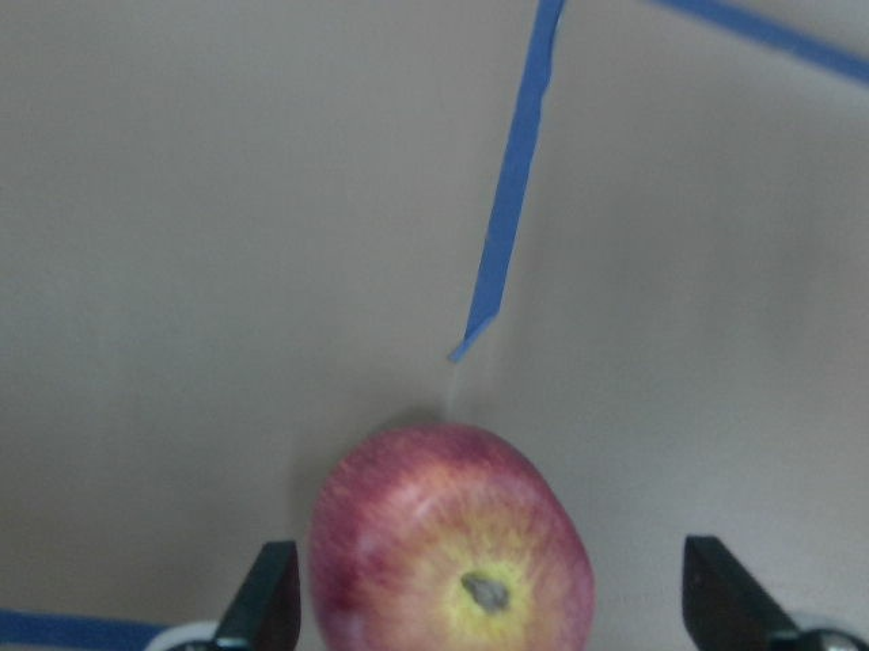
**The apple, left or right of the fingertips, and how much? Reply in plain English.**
Approximately 0.010 metres to the left.

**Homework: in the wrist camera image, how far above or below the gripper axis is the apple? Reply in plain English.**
Approximately 0.010 metres up.

